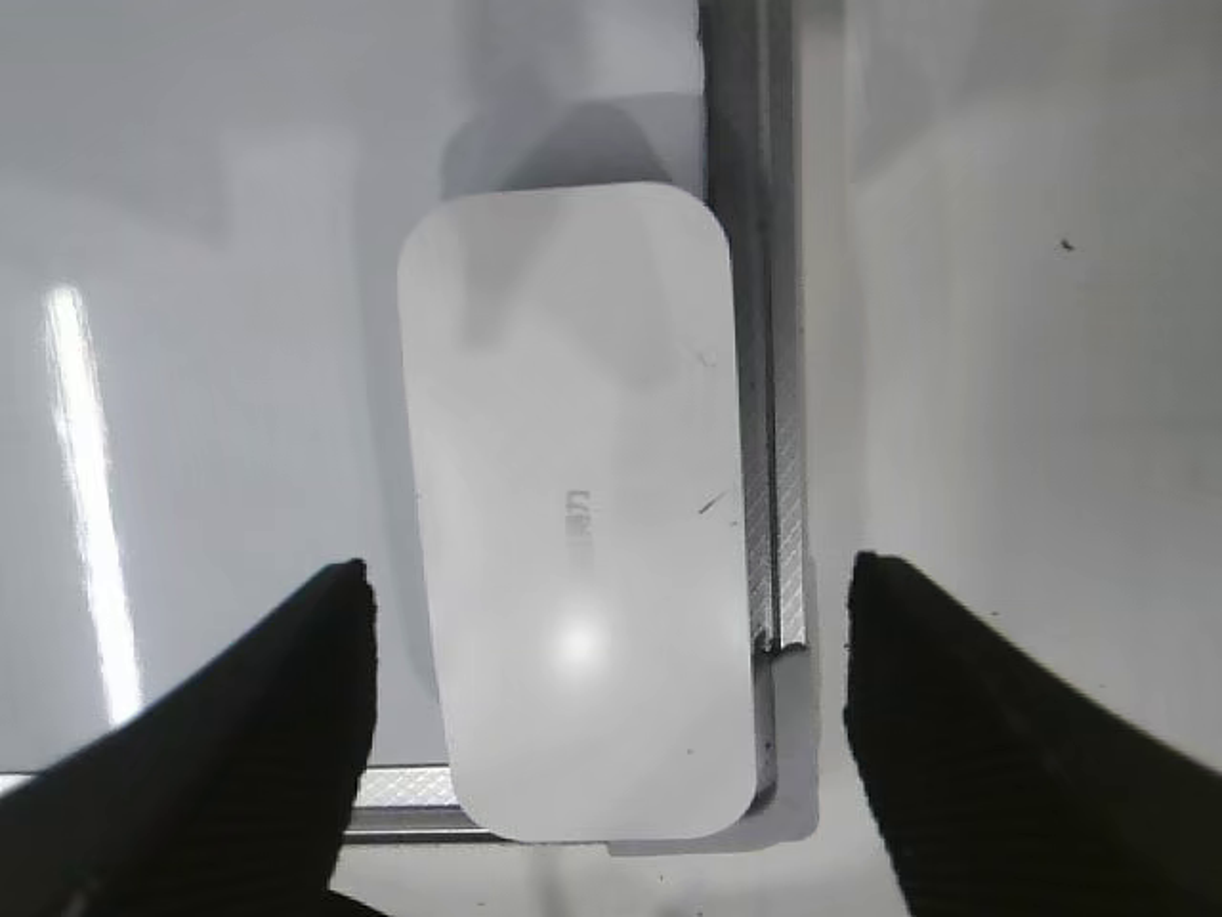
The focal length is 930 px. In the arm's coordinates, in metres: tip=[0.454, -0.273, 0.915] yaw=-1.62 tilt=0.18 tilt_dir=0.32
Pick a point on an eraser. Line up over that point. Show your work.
Eraser: pixel (575, 516)
Where the gripper would land: (620, 483)
Offset right in the image: about -0.008 m
Offset up in the image: about -0.007 m
Image right, in the arm's axes = (cos(yaw), sin(yaw)) = (cos(-1.62), sin(-1.62)) = (-0.049, -0.999)
Image up, in the arm's axes = (-sin(yaw), cos(yaw)) = (0.999, -0.049)
Move = offset right * image right + offset up * image up = -0.008 * (-0.049, -0.999) + (-0.007) * (0.999, -0.049) = (-0.007, 0.008) m
Goal = tip + move = (0.454, -0.273) + (-0.007, 0.008) = (0.447, -0.265) m
Length of the move = sqrt((-0.007)^2 + 0.008^2) = 0.011 m
Lined up before the move (within 0.02 m)? 0.011 < 0.02, so yes
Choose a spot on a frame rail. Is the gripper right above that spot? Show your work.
Frame rail: pixel (766, 383)
Where the gripper would land: (620, 483)
Offset right in the image: about 0.031 m
Offset up in the image: about 0.012 m
Image right, in the arm's axes = (cos(yaw), sin(yaw)) = (cos(-1.62), sin(-1.62)) = (-0.049, -0.999)
Image up, in the arm's axes = (-sin(yaw), cos(yaw)) = (0.999, -0.049)
Move = offset right * image right + offset up * image up = 0.031 * (-0.049, -0.999) + 0.012 * (0.999, -0.049) = (0.010, -0.032) m
Goal = tip + move = (0.454, -0.273) + (0.010, -0.032) = (0.464, -0.305) m
Length of the move = sqrt(0.010^2 + (-0.032)^2) = 0.034 m
Lined up (within 0.02 m)? 0.034 >= 0.02, so no
